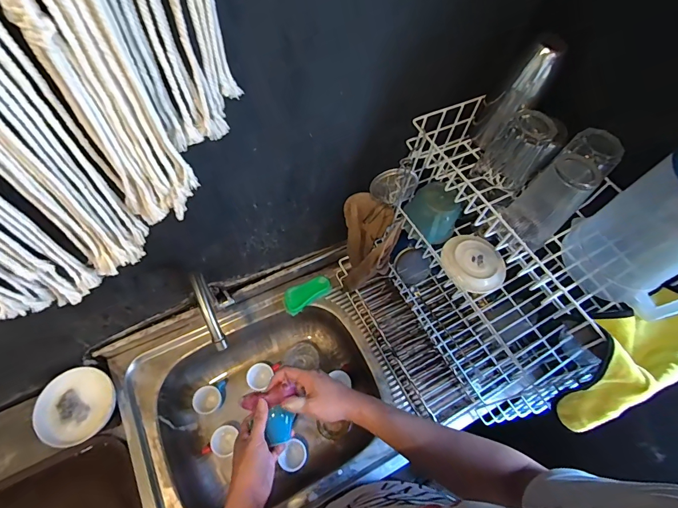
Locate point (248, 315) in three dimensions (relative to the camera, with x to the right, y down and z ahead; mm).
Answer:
(-216, 147, 899)

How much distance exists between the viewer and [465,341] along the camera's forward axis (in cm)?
90.7

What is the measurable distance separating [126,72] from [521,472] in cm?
59.9

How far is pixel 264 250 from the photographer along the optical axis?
798 millimetres

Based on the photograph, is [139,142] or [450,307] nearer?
[139,142]

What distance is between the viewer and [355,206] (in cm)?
78.1

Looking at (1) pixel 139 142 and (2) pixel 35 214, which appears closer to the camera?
(1) pixel 139 142

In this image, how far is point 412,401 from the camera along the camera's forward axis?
2.727 ft

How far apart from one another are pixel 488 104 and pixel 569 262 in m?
0.29

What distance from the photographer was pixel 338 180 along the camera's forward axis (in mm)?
722

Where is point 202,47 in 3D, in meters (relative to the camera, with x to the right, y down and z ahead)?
(-0.128, -0.193, 0.351)

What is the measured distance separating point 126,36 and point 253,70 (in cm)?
16.7

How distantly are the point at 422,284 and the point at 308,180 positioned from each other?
43.2cm

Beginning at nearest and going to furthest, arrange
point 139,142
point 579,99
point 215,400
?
1. point 139,142
2. point 579,99
3. point 215,400

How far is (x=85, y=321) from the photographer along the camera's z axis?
28.16 inches

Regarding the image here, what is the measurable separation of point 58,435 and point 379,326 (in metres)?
0.69

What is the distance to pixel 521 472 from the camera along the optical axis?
460mm

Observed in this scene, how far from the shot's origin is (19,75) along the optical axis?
29.9 centimetres

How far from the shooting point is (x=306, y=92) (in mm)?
518

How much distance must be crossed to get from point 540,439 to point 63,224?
106.9 cm

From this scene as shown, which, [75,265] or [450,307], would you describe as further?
[450,307]

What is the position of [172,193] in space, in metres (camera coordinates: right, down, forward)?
(-0.193, -0.071, 0.436)

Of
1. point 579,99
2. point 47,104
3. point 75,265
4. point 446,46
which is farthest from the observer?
point 446,46
